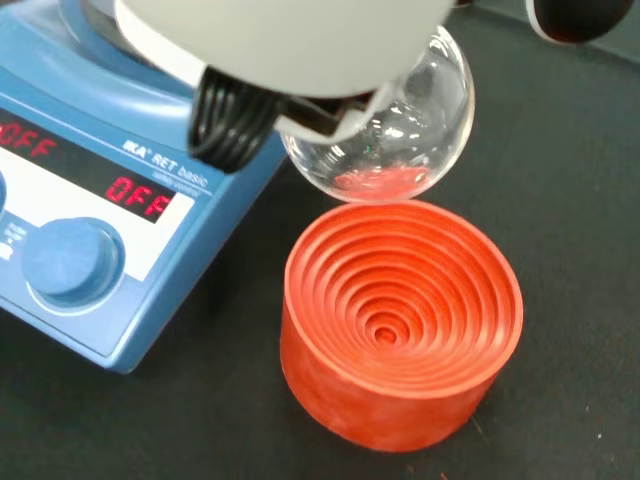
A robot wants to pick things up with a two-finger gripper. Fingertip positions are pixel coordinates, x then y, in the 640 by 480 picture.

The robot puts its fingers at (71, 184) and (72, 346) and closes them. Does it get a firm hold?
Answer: Yes

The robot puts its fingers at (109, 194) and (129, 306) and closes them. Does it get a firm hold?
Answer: No

